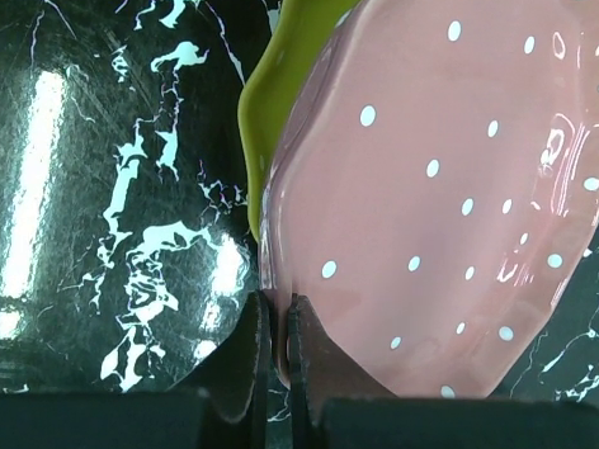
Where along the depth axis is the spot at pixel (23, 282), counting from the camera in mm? The z-distance from the camera to the spot at pixel (23, 282) is 210 millimeters.
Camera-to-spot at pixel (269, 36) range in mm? The spot at pixel (269, 36) is at a depth of 210 millimeters.
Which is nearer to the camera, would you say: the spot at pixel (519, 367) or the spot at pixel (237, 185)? Looking at the spot at pixel (519, 367) and the spot at pixel (237, 185), what sits nearer the lens is the spot at pixel (237, 185).
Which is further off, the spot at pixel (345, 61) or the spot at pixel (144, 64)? When the spot at pixel (345, 61) and the spot at pixel (144, 64) are compared by camera distance, the farther is the spot at pixel (144, 64).
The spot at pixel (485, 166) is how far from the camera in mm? The camera sees the spot at pixel (485, 166) at a depth of 179 millimeters.
